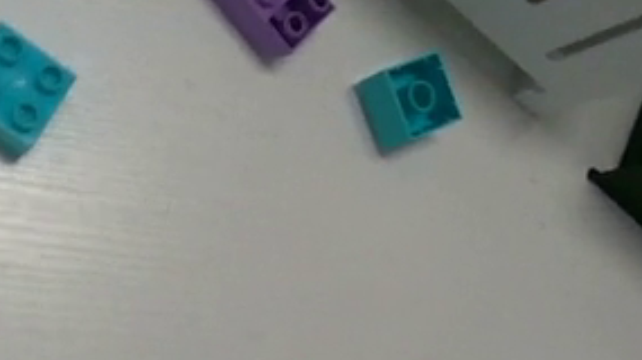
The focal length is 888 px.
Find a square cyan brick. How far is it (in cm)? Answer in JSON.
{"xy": [9, 89], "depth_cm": 29.4}
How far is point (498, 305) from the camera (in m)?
0.414
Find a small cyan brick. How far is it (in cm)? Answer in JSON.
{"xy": [404, 102], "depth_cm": 37.3}
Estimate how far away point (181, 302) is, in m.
0.340
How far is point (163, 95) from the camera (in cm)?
34.0
